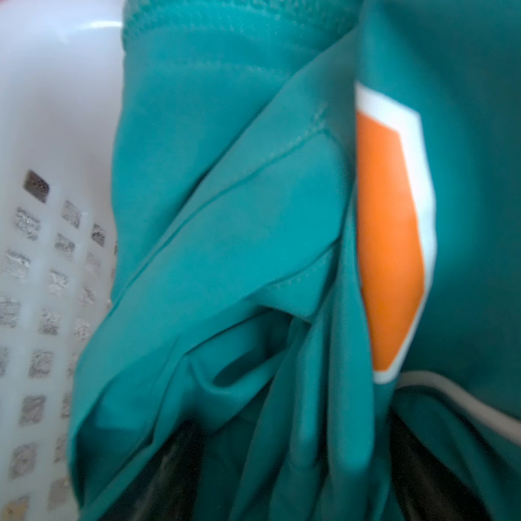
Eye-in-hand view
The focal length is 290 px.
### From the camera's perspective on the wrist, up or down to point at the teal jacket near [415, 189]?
It has to go up to point at the teal jacket near [415, 189].

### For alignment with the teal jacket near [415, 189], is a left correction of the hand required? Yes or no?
no

